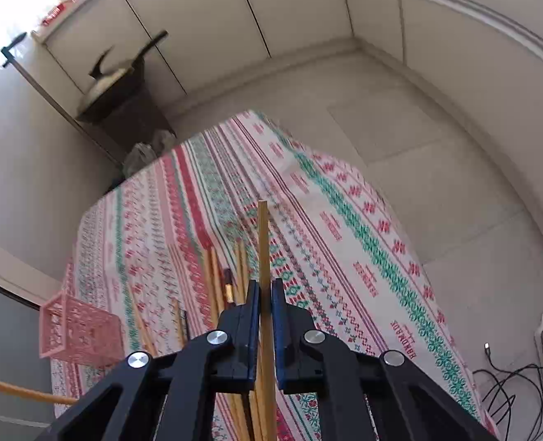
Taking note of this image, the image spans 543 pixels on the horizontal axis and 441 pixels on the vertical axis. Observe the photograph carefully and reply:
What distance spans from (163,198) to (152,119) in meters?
0.62

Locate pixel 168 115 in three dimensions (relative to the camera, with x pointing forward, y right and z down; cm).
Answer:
(105.3, -47.8, -49.6)

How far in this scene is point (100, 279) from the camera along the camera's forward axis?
343mm

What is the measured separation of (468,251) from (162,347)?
590 mm

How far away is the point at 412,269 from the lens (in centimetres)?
22.1

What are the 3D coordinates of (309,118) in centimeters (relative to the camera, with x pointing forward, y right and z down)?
(78.5, 12.6, -33.6)

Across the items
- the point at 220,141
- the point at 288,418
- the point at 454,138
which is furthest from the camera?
the point at 454,138

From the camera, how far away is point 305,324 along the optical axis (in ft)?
0.29

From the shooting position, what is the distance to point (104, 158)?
2.937 ft

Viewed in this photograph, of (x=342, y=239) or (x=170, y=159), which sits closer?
(x=342, y=239)

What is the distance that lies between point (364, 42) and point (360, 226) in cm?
105.4

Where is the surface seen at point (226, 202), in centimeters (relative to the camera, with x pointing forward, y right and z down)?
(32.6, -5.8, -2.4)

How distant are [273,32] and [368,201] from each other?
3.130ft

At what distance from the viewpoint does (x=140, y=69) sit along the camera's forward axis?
2.177 ft

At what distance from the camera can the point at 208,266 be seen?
0.948 feet

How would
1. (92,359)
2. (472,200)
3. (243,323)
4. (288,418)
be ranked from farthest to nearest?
(472,200) → (92,359) → (288,418) → (243,323)

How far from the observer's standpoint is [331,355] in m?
0.07

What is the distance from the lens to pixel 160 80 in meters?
0.90

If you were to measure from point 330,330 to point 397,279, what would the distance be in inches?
3.19

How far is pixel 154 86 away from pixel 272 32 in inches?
21.67

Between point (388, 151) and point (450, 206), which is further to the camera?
point (388, 151)

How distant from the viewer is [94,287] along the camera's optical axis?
0.34 metres

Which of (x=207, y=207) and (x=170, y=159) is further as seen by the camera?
(x=170, y=159)
